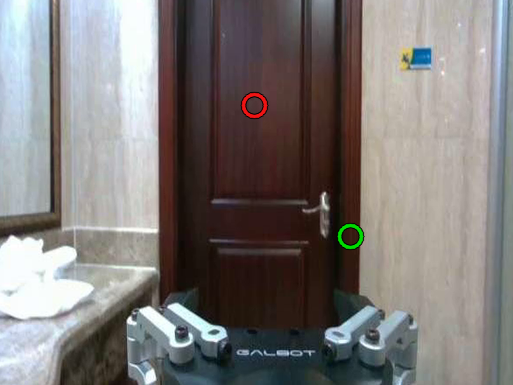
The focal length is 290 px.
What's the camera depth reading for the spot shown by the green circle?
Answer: Around 1132 mm.
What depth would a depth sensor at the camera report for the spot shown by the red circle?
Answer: I'd estimate 1264 mm.
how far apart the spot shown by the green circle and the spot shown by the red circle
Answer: The distance is about 579 mm.
